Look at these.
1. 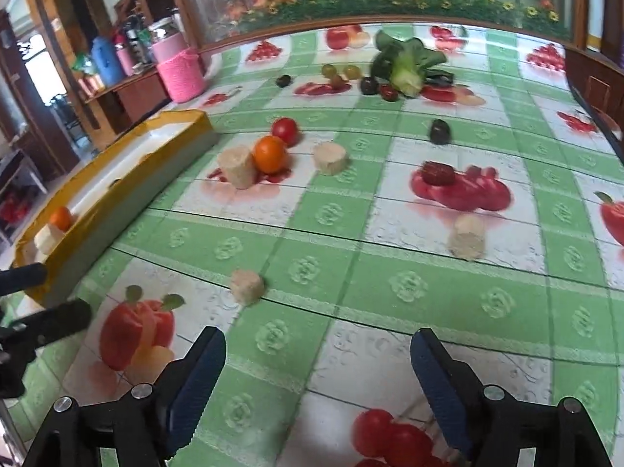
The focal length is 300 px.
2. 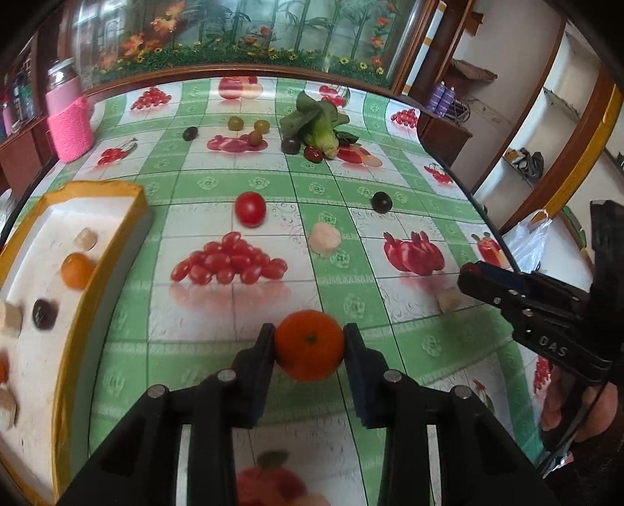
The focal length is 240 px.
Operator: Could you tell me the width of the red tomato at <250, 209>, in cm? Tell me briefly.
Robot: Around 2.9 centimetres, I'd say.
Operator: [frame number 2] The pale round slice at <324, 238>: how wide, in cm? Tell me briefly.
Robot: Looks like 2.8 centimetres.
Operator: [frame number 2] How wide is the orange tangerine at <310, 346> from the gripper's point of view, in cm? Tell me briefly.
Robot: About 3.1 centimetres.
